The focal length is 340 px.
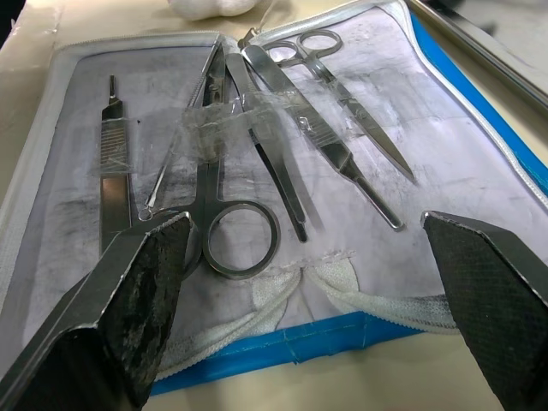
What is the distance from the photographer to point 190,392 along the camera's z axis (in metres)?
0.078

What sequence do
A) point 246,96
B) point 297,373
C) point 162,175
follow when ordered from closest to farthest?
1. point 297,373
2. point 162,175
3. point 246,96

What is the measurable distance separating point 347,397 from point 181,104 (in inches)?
4.87

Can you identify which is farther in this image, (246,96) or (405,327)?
(246,96)

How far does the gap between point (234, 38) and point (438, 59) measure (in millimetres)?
102

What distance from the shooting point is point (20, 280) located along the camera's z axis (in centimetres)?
9.6

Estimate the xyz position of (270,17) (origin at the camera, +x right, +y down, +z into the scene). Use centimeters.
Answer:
(-0.3, -10.9, 20.0)

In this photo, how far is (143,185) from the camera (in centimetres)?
11.7

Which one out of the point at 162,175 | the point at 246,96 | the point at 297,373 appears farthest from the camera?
the point at 246,96

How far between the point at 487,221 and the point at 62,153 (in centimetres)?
15.0

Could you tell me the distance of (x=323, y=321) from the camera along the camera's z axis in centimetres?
8.5

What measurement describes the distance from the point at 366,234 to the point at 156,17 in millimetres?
200

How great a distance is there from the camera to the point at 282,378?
0.080 meters

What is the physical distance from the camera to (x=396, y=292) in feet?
0.290

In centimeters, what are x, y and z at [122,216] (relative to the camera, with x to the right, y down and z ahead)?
(-4.8, 0.5, 10.6)

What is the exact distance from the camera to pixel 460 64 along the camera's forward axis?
0.529ft

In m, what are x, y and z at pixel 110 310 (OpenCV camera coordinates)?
(-0.028, 0.019, 0.057)

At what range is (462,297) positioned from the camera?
3.07 inches

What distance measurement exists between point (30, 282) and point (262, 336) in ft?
0.225

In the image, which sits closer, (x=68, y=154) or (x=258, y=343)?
(x=258, y=343)

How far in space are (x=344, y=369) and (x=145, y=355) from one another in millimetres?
46

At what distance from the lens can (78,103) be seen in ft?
0.488

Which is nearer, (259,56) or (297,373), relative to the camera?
(297,373)
